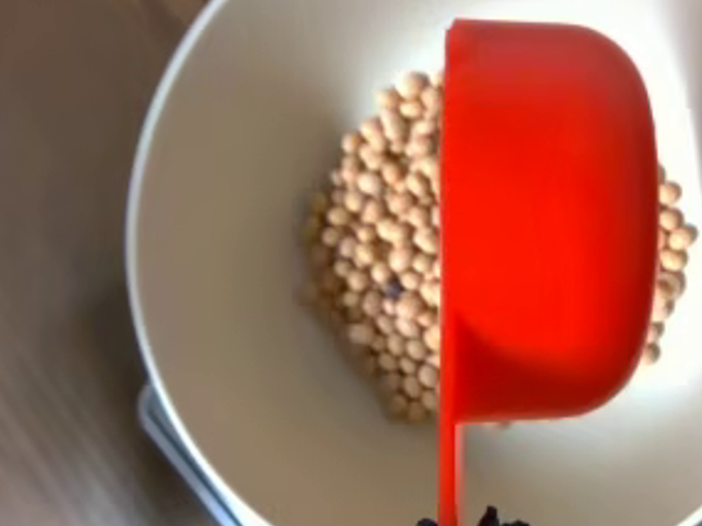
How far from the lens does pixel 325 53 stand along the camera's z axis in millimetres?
233

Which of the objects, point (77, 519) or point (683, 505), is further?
point (77, 519)

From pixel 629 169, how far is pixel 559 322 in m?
0.021

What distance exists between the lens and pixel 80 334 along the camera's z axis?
0.347m

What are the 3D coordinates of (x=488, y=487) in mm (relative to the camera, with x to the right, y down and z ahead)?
(38, 63, 217)

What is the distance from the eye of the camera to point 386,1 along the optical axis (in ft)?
0.737

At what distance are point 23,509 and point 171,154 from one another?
0.212 m

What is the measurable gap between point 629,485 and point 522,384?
4.27 inches

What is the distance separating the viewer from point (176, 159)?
0.714 ft

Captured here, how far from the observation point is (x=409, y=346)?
0.792 feet

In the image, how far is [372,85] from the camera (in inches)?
9.73

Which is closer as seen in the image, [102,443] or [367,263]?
[367,263]

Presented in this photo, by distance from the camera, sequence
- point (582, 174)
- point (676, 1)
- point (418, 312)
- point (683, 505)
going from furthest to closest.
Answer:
point (418, 312) → point (676, 1) → point (683, 505) → point (582, 174)

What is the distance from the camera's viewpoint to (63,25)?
14.27 inches

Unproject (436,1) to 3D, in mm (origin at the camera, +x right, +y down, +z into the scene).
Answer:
(24, -73, 227)

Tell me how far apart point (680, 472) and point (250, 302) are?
128 millimetres

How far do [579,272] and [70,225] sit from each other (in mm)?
299

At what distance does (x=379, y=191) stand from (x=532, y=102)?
0.152 metres

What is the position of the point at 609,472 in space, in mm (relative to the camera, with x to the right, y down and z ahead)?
(66, 53, 195)

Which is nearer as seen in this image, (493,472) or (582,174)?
(582,174)

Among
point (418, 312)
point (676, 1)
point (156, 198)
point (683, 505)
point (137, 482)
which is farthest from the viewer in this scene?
point (137, 482)

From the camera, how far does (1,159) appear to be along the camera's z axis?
37.1 centimetres

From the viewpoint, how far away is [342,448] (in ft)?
0.744
